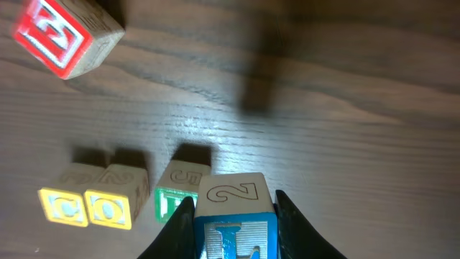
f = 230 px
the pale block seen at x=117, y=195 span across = 0.041 metres
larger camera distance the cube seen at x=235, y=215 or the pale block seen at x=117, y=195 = the pale block
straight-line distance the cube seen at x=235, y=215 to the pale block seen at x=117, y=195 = 0.101 metres
